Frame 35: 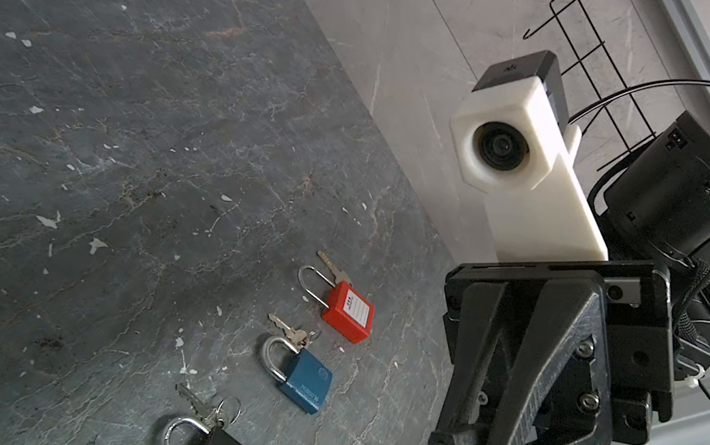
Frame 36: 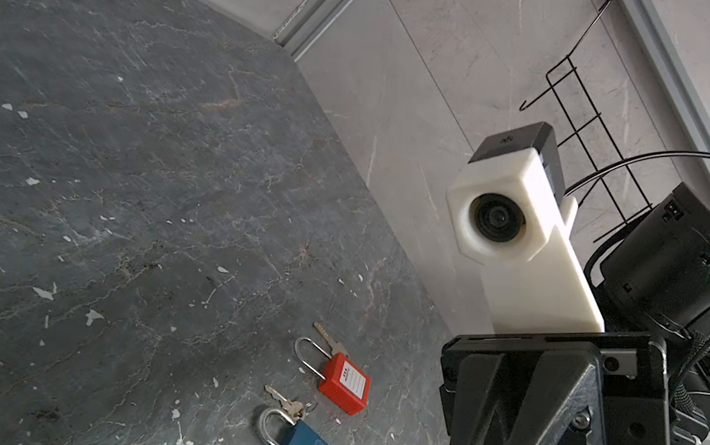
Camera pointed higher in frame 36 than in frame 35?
yes
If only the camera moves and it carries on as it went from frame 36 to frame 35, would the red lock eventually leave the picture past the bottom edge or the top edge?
the top edge
